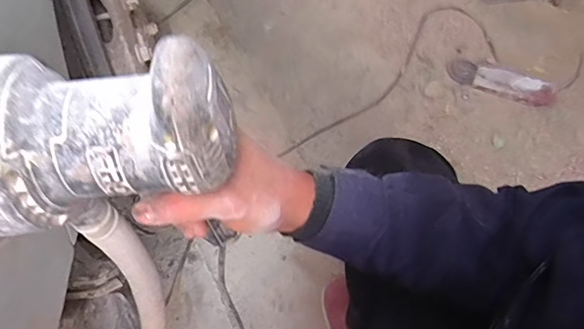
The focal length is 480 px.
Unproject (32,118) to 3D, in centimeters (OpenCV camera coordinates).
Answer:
(-14.9, -2.7, 27.3)

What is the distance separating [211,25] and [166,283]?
87.0 cm

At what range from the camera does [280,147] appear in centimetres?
124.8

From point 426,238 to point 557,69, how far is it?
1.288 meters

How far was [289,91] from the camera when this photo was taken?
4.296 ft

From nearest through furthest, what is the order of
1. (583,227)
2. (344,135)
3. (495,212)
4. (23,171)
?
(23,171)
(583,227)
(495,212)
(344,135)

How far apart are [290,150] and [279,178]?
0.875 m

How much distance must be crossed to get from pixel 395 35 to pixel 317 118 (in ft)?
1.428

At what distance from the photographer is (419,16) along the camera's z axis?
1.548 metres

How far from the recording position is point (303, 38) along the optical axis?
144.7 centimetres

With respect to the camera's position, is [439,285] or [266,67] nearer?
[439,285]

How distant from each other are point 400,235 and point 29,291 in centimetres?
32.3

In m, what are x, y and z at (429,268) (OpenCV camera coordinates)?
(0.121, 0.092, 0.417)

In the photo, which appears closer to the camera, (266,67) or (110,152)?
(110,152)

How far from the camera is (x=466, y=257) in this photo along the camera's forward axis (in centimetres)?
40.4

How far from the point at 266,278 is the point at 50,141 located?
0.773 meters

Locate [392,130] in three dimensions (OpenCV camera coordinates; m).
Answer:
(0.270, -0.092, 1.280)

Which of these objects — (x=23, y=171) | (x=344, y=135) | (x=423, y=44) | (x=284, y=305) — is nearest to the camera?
(x=23, y=171)

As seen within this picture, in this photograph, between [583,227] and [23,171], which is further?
[583,227]

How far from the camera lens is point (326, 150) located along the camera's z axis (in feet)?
4.057

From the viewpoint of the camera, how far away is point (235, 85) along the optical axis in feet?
4.498

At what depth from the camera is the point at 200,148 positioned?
26.9 centimetres

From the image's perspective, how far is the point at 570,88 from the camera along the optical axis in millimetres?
1313
